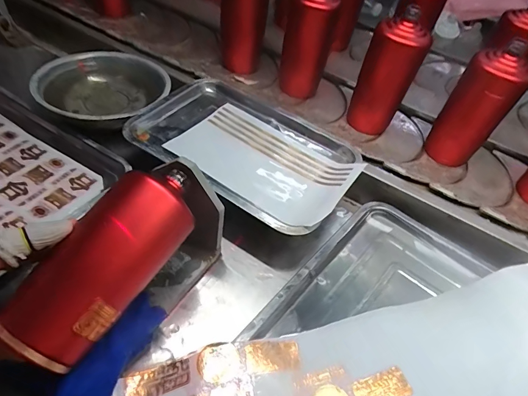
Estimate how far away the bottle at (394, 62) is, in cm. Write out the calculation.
Edges: (417, 5), (355, 130)
Physical size ≈ 23.2 cm
Size in pixels = √((417 - 355)² + (130 - 5)²) = 140 px
Focal length ≈ 350 px
Distance = focal length · physical size / size in pixels = 350 · 23.2 / 140 = 58.0 cm
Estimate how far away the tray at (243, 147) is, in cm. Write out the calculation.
Edges: (157, 100), (334, 208)
Physical size ≈ 30.6 cm
Size in pixels = √((334 - 157)² + (208 - 100)²) = 207 px
Distance = focal length · physical size / size in pixels = 350 · 30.6 / 207 = 51.7 cm
